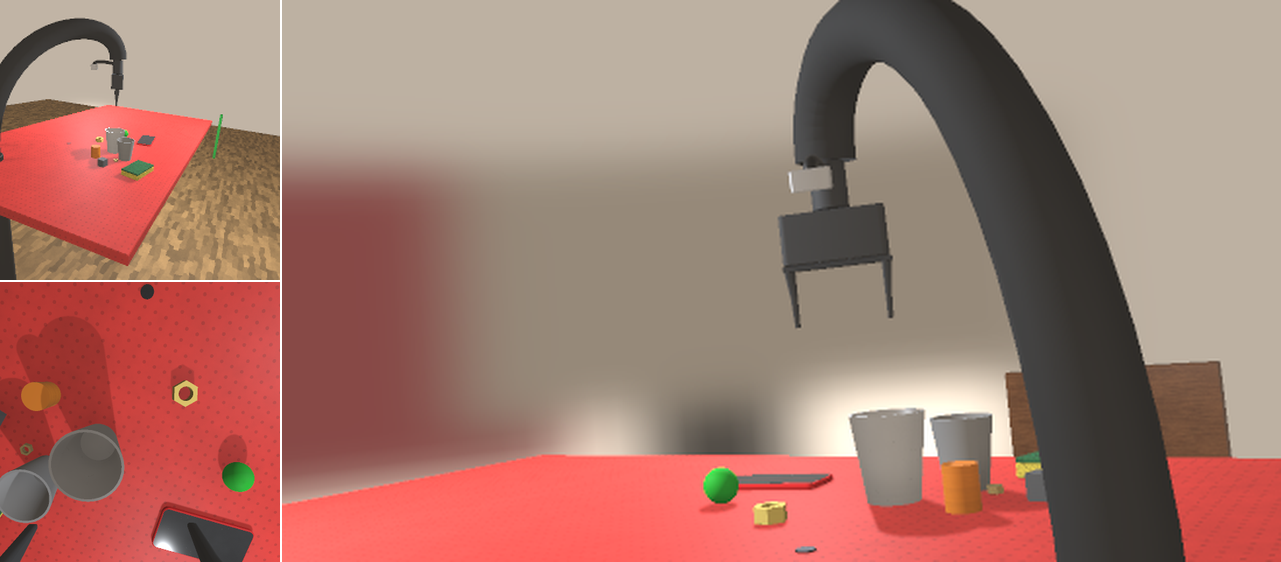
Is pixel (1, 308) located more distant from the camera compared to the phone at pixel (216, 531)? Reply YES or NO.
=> NO
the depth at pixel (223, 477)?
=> 34.2 cm
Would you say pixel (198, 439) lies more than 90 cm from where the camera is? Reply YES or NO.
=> NO
